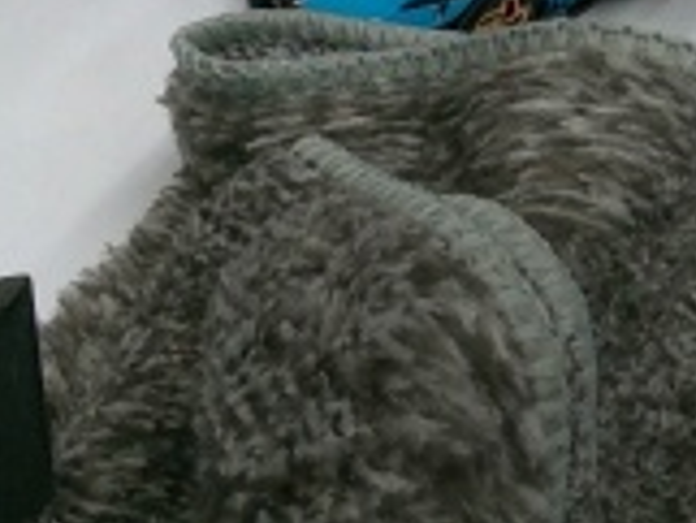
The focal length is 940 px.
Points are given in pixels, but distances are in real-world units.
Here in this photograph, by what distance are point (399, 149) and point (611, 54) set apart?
0.112ft

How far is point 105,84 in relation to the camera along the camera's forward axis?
19.4 cm

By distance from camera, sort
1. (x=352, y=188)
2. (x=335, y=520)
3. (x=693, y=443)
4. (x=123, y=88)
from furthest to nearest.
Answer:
(x=123, y=88)
(x=693, y=443)
(x=352, y=188)
(x=335, y=520)

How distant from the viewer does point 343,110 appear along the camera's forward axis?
14.5 centimetres

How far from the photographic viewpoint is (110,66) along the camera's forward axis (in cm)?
19.7

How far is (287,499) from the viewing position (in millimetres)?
88

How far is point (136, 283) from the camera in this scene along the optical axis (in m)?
0.162

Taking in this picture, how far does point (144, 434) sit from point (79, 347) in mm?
25

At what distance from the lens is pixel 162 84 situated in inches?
7.64

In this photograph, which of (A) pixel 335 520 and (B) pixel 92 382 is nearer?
(A) pixel 335 520

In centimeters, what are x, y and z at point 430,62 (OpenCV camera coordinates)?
(1.2, -3.0, 14.1)

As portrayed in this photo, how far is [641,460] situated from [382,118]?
6.5cm

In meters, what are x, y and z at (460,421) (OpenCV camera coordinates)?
(0.011, 0.015, 0.090)

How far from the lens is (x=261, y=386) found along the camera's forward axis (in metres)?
0.100

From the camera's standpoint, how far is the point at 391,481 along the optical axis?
3.43 inches

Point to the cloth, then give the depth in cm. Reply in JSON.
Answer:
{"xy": [430, 382], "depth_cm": 9.1}

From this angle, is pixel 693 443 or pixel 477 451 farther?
pixel 693 443

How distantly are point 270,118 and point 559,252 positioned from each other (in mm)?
55
